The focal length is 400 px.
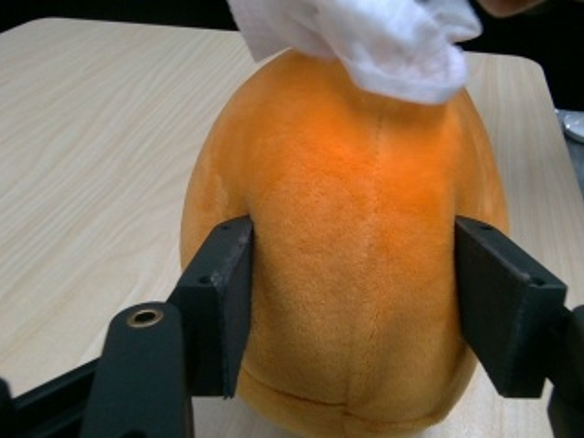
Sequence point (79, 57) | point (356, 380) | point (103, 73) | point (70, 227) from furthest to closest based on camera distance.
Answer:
1. point (79, 57)
2. point (103, 73)
3. point (70, 227)
4. point (356, 380)

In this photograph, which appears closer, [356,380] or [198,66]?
[356,380]

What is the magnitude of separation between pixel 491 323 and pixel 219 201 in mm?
72

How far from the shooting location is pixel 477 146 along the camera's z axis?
11.4cm

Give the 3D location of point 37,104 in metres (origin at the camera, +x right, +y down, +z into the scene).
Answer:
(-0.217, -0.098, 0.350)

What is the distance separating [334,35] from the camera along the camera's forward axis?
91 millimetres

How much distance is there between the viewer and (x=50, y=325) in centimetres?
19.0

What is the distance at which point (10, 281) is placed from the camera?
21.0 cm

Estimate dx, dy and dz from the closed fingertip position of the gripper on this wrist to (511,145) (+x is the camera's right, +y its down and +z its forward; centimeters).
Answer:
(14.2, -6.1, 16.2)

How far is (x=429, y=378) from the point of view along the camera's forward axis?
0.088m

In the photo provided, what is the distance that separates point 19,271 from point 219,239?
182 mm

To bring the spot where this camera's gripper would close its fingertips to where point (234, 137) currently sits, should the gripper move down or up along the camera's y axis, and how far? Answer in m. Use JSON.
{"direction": "up", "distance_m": 0.029}

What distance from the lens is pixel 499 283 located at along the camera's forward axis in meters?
0.073

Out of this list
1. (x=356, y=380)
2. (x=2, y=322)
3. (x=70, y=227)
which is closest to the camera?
(x=356, y=380)

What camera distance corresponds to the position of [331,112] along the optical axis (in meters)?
0.093

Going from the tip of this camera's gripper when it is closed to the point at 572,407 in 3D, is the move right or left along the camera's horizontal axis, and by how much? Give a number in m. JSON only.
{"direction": "right", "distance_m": 0.030}

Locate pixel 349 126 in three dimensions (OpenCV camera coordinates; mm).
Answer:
(13, -21, 90)

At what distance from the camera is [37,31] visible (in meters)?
0.486

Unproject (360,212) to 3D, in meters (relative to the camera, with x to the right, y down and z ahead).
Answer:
(0.015, -0.001, 0.085)

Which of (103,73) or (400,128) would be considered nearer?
(400,128)

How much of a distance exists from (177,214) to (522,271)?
0.203 m

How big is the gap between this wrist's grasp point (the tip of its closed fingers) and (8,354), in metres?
0.165

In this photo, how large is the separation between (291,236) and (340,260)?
12 mm

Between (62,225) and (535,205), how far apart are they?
0.923 feet

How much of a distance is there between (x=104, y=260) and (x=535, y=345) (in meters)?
0.207

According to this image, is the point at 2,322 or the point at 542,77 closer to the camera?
the point at 2,322

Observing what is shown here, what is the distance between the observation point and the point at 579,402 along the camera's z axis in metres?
0.061
